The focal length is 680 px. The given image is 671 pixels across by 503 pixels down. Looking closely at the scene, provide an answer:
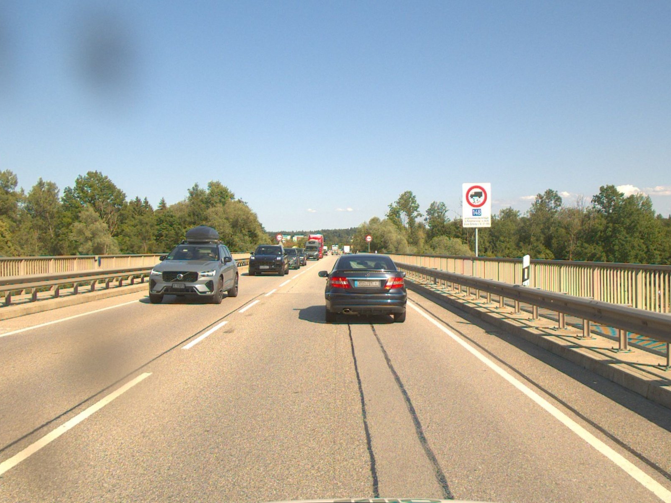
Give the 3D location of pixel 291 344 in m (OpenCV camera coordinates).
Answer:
(-0.73, 1.46, 11.20)

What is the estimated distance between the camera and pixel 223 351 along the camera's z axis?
33.8 feet

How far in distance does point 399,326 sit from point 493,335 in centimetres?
208

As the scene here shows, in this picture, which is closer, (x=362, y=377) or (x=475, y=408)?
(x=475, y=408)

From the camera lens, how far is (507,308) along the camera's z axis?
15521 mm

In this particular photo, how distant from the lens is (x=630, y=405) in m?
6.71

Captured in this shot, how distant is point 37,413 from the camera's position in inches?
252

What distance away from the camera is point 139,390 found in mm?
7391

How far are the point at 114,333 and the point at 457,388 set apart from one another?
723 cm

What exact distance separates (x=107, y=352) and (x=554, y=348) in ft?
21.9

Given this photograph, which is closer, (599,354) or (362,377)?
(362,377)

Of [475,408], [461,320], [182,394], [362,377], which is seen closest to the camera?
[475,408]

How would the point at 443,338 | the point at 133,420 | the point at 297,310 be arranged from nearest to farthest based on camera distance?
the point at 133,420 < the point at 443,338 < the point at 297,310

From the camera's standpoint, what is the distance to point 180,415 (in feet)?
20.8

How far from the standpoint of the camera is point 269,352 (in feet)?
33.7

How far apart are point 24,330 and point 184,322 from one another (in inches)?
120

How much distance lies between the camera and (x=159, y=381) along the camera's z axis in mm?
7932

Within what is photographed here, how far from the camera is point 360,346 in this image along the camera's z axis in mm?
10927

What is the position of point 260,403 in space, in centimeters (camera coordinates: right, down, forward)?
(-76, 146, 685)

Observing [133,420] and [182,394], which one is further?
[182,394]

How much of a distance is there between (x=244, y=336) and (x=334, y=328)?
82.9 inches

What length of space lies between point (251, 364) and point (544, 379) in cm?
381

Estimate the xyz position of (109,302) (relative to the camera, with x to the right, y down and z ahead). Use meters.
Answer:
(-6.41, 1.36, 19.38)
